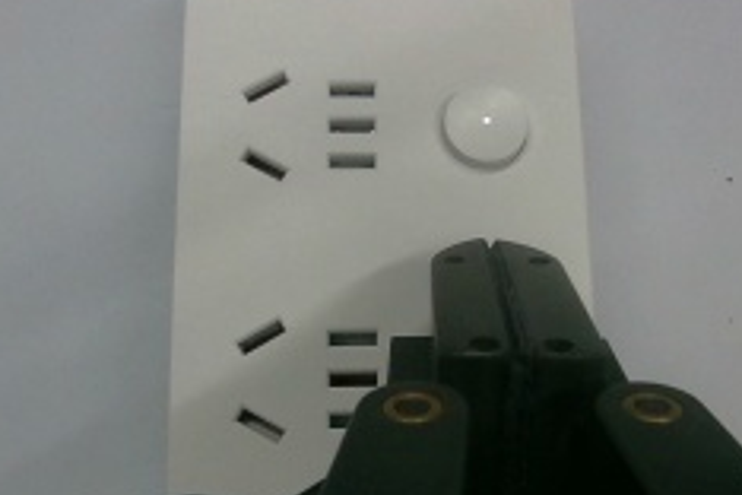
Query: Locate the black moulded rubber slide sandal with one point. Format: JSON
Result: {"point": null}
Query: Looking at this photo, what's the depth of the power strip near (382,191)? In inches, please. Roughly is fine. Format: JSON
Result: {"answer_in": 4}
